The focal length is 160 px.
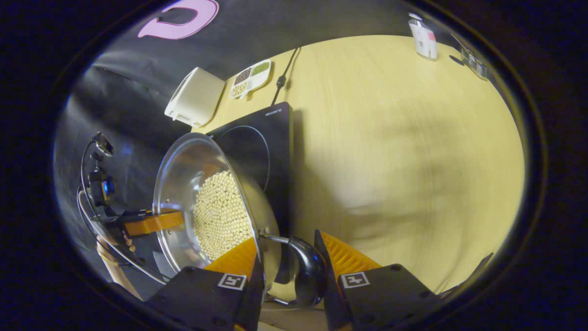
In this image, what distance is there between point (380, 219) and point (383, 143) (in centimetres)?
13.3

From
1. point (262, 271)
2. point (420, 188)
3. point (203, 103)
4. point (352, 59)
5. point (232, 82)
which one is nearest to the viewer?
point (262, 271)

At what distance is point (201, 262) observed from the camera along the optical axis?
20.9 cm

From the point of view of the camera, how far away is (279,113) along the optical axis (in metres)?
0.27

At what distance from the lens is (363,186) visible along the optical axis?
0.22 m

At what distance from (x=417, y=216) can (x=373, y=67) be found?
34.5 centimetres

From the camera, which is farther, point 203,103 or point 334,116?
point 203,103

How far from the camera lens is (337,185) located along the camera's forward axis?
0.24 metres

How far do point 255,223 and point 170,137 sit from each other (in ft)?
2.57

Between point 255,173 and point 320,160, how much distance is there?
11.3 cm

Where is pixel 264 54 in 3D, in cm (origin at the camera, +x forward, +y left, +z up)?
(42.3, 9.9, 45.0)

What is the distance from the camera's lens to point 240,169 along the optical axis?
14.3cm

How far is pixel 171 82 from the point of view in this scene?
0.42m

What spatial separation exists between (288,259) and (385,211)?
0.528ft

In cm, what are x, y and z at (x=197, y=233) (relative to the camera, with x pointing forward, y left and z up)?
(24.5, 19.2, -15.3)

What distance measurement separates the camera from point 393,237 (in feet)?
0.57

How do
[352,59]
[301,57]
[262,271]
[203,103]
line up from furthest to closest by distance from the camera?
[203,103] > [301,57] > [352,59] > [262,271]

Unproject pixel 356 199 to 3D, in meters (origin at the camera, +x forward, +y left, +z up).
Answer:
(0.220, -0.095, -0.057)

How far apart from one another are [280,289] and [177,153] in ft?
1.17

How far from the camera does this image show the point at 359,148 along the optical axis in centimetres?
23.8

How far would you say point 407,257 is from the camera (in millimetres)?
151

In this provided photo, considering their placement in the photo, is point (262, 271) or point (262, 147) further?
point (262, 147)

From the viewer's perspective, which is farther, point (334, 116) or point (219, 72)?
point (219, 72)
